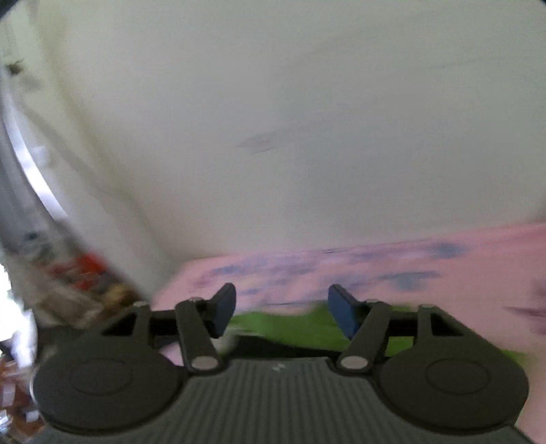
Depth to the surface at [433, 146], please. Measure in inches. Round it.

9 inches

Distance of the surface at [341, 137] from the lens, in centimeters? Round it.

28 centimeters

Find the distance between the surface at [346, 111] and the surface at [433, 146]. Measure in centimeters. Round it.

11 centimeters

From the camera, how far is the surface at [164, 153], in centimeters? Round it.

45 centimeters

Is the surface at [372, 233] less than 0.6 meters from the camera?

yes

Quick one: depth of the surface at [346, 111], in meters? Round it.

0.26 meters

